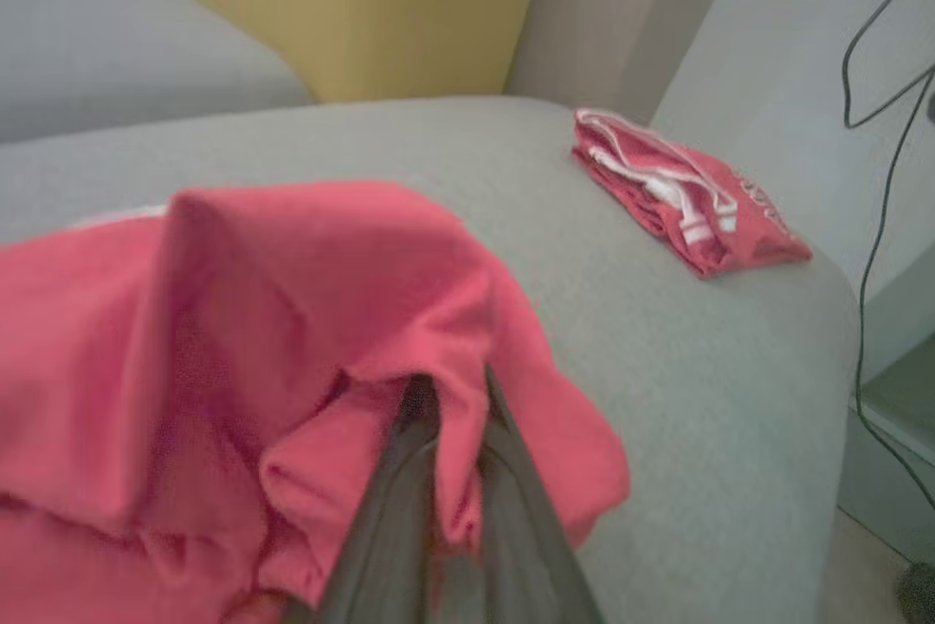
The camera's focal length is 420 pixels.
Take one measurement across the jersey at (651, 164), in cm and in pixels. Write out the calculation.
Actual span ~ 20.1 cm
Opposite edges: (587, 108), (766, 264)
Span in pixels = sqrt((766 - 587)**2 + (264 - 108)**2) = 237 px
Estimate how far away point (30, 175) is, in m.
0.212
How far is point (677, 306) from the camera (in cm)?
27.0
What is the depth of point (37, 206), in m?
0.193
